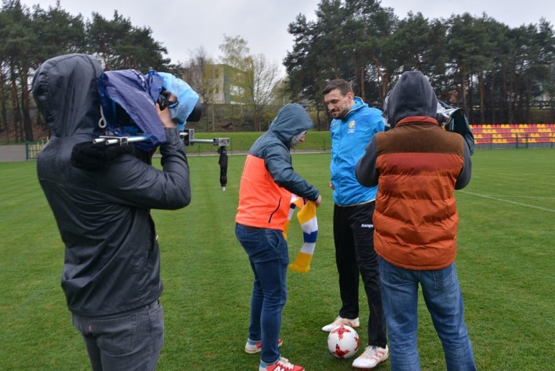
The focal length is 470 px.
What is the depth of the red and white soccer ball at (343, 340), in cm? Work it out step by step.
Edge pixels: (343, 325), (343, 358)
Real size: about 27.5 cm
Size in the image = 358 - 325 = 33 px
Depth = focal length * real size / size in the image = 470 * 27.5 / 33 = 391.7 cm
